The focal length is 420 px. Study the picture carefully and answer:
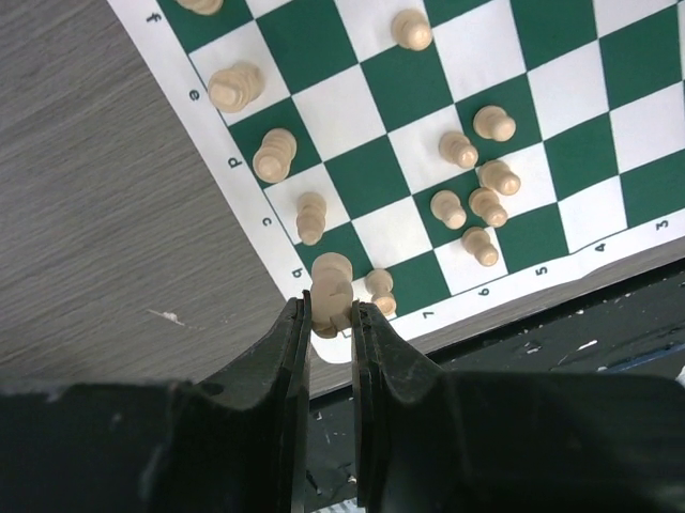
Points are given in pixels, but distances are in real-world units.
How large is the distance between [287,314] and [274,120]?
0.418ft

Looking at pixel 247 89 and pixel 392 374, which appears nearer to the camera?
pixel 392 374

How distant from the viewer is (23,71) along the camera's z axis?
0.201m

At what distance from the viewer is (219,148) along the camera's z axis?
0.219m

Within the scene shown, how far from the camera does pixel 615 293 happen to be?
0.891 ft

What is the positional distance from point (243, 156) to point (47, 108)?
9.9 centimetres

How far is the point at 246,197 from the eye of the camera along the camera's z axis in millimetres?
232

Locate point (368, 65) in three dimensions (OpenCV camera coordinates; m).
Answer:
(0.012, -0.094, 0.204)

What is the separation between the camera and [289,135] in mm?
212

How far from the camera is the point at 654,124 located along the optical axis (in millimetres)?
221

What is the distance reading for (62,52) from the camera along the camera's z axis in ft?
0.649

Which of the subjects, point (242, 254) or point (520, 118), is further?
point (242, 254)

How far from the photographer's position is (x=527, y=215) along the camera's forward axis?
0.792 feet

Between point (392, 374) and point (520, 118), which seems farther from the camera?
point (520, 118)

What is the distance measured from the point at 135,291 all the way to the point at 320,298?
0.160 metres

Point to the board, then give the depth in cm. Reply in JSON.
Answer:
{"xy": [412, 87], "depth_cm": 20.9}

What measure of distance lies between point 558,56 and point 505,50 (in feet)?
0.088

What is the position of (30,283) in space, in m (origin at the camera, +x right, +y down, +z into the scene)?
(-0.190, 0.015, 0.253)
